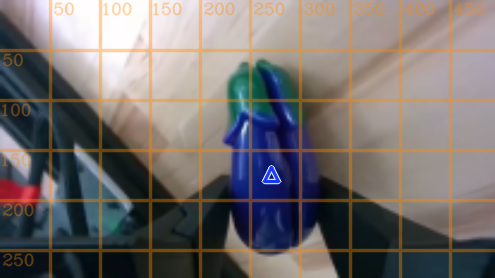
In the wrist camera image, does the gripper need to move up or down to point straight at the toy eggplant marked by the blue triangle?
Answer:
up
